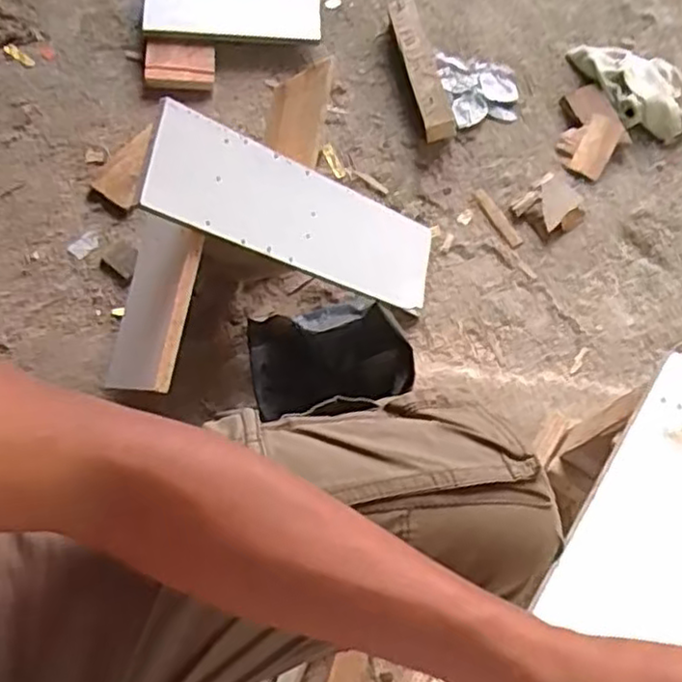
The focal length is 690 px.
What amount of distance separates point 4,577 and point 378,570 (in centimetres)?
22.8

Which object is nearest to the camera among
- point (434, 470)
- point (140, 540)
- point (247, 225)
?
point (140, 540)

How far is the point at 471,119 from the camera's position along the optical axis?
1024 millimetres

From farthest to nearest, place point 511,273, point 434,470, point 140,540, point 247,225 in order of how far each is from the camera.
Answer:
point 511,273
point 247,225
point 434,470
point 140,540

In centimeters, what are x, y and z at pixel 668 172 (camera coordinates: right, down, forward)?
(48.7, -25.3, 103.2)

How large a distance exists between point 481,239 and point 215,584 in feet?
2.363

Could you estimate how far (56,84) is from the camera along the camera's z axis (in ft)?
3.198

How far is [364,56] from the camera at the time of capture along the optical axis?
1066 millimetres

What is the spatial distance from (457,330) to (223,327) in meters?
0.305

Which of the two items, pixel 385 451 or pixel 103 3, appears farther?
pixel 103 3

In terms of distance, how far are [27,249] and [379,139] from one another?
20.25 inches

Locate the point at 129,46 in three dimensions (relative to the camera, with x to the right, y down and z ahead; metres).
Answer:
(-0.317, -0.441, 0.993)

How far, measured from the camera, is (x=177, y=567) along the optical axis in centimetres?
34.8

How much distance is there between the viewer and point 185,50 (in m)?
0.982

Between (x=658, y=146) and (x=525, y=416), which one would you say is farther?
(x=658, y=146)

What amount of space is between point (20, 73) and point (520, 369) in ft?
2.713

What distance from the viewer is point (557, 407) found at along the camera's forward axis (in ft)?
2.864

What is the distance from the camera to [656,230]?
99.5cm

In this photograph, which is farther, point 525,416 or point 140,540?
point 525,416

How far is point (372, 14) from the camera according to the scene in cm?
108.8

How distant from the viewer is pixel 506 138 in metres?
1.026

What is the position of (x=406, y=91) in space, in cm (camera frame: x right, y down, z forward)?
(9.9, -37.7, 102.0)

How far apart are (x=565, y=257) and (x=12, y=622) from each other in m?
0.804
